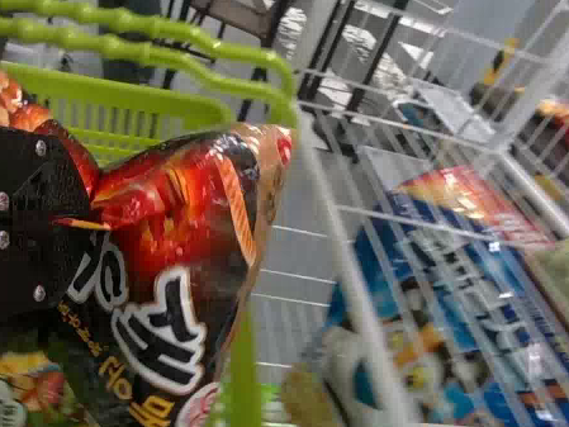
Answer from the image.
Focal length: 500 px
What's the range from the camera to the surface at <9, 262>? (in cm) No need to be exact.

13

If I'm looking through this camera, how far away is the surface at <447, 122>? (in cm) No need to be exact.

206

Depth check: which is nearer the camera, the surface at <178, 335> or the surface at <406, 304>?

surface at <178, 335>

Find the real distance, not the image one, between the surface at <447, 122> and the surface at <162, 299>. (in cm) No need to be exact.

205

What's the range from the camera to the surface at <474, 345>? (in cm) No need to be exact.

40

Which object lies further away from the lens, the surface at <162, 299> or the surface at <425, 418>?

surface at <425, 418>

